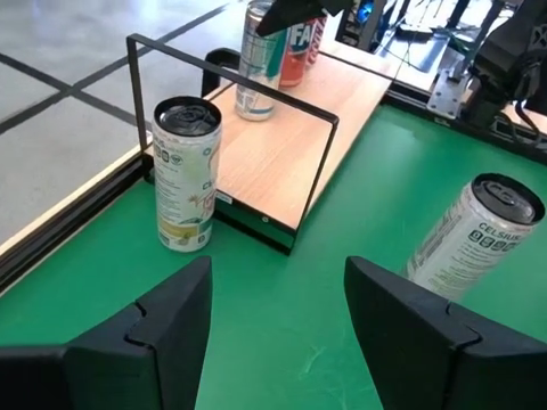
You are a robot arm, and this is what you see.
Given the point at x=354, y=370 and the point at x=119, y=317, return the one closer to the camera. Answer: the point at x=119, y=317
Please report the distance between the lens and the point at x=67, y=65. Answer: ~2.19 m
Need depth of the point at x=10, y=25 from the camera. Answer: ~2.42 m
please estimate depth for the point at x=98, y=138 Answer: ~1.77 m
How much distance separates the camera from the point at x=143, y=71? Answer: ~2.19 m
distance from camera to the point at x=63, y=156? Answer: ~1.63 m
